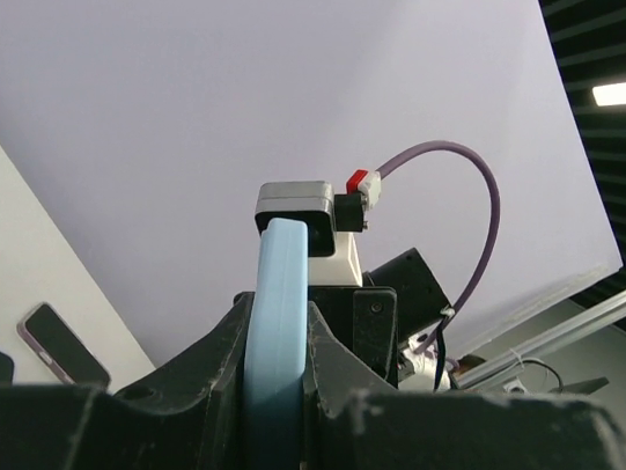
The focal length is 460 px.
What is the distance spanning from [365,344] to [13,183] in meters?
0.680

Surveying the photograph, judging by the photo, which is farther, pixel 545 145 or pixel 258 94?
pixel 545 145

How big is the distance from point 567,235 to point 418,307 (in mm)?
777

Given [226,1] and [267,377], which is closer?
[267,377]

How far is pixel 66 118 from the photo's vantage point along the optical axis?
0.752 metres

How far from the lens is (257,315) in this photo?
4.17 inches

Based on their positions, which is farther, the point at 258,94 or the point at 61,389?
the point at 258,94

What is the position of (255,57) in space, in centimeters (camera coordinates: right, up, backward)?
(-9.9, 30.1, -78.1)

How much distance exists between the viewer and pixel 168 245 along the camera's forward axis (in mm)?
819

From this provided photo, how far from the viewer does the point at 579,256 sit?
964 mm

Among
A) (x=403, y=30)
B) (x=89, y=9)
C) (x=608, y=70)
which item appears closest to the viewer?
(x=89, y=9)

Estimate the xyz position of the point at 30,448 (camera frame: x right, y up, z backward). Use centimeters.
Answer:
(-2.0, -1.5, -3.0)

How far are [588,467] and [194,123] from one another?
81.4 centimetres

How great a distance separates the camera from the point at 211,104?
0.783 metres

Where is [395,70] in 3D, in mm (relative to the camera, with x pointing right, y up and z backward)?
(145, 292, -823)

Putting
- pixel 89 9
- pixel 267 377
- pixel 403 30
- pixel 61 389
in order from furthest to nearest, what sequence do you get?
pixel 403 30
pixel 89 9
pixel 267 377
pixel 61 389

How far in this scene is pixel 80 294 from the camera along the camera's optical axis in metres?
0.700

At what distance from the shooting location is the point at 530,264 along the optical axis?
95.0 cm

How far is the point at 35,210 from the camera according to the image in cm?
70.4

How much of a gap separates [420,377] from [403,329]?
199mm

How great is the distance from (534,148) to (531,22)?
225 mm

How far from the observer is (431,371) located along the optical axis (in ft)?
1.667

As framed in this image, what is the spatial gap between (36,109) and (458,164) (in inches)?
29.65
